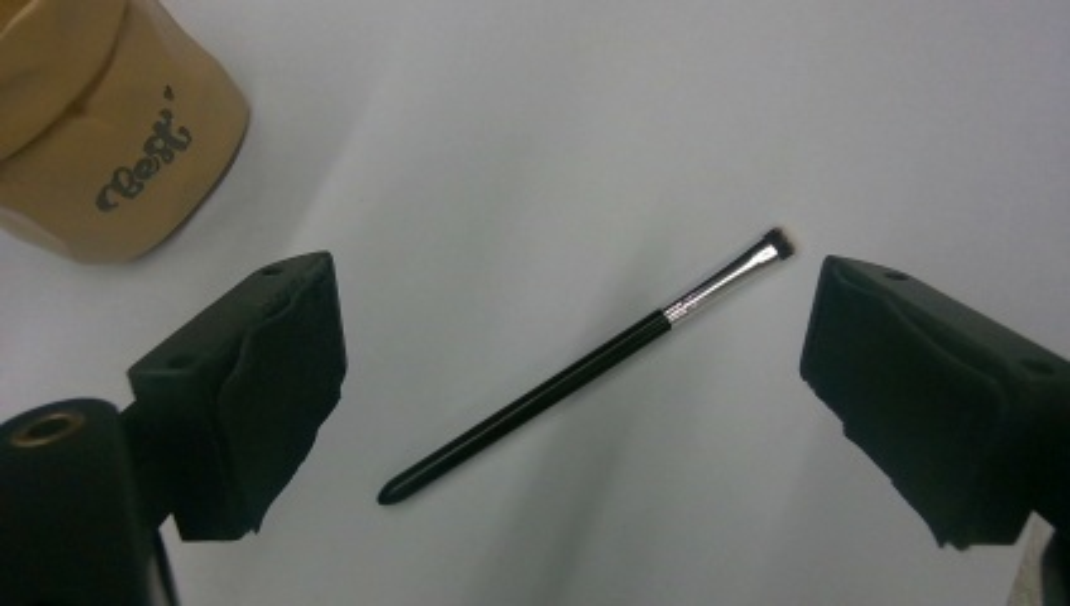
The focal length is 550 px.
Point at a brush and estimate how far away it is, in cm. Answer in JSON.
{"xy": [594, 367], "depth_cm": 16.9}
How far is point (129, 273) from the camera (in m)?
0.187
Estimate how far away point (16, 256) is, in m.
0.190
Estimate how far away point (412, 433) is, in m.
0.172
